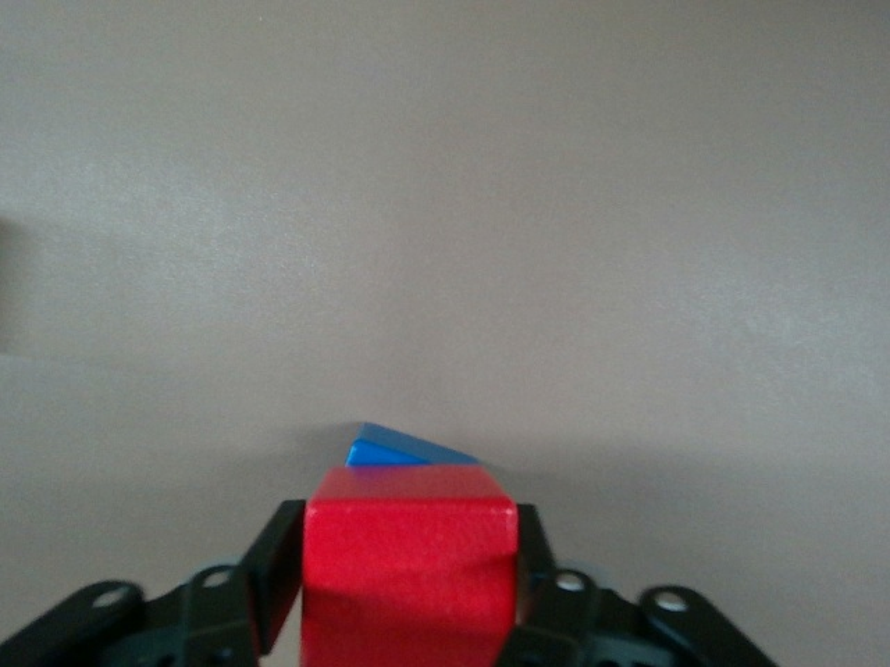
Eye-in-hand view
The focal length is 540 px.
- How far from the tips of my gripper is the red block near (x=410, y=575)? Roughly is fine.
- approx. 0.03 m
